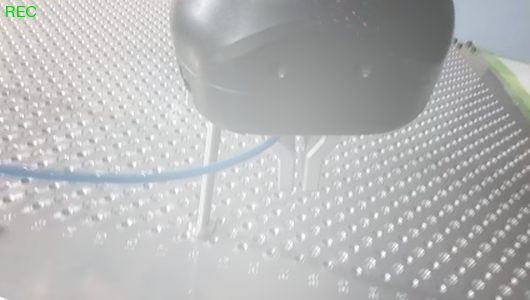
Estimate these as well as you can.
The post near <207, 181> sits 0.238 m from the camera.
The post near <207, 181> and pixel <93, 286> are 0.088 m apart.
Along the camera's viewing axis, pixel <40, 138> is 0.312 m out.
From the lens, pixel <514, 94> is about 0.600 m away.
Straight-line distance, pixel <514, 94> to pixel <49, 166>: 0.644 m.
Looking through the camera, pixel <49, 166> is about 0.288 m away.
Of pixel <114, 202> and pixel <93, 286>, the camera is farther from pixel <114, 202>.
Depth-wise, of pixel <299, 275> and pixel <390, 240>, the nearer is pixel <299, 275>.
